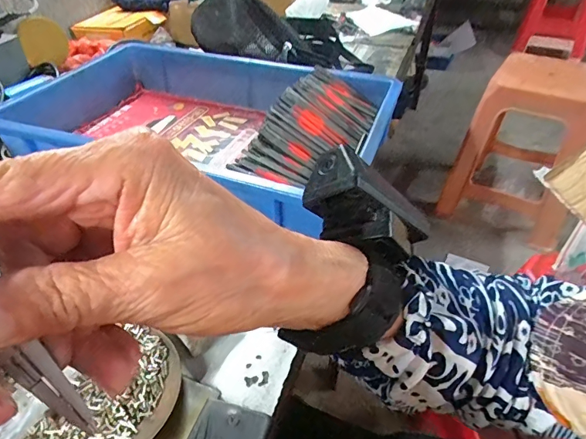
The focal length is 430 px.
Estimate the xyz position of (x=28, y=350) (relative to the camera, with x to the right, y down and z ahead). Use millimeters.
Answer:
(-82, 41, 132)

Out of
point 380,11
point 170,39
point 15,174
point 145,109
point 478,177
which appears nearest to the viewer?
point 15,174

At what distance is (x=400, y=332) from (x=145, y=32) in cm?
81.4

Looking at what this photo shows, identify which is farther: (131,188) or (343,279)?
(343,279)

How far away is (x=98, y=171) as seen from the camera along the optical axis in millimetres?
126

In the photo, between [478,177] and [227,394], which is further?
[478,177]

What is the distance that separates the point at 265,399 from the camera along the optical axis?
314mm

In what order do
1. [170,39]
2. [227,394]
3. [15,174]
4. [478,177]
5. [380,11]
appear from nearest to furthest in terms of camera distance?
[15,174], [227,394], [170,39], [380,11], [478,177]

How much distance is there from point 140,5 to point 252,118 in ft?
1.405

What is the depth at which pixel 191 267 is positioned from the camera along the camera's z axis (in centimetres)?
13.3

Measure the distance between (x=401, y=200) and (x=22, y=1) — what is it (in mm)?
1173

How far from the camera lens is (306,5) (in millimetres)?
824

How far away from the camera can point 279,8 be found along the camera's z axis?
3.578ft

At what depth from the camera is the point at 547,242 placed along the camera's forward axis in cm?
140.2

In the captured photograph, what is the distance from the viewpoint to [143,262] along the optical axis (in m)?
0.130

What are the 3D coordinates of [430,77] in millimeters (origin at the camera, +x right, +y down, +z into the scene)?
(725, -750, 2321)

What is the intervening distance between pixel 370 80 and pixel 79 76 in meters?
0.395

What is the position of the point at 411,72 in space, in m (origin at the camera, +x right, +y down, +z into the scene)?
(0.558, -0.698, 2.077)

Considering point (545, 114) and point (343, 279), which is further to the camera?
point (545, 114)

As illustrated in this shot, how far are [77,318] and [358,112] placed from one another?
48.1 cm

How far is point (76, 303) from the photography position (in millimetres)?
123

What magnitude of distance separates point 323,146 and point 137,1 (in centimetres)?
64.3

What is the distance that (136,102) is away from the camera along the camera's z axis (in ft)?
2.219
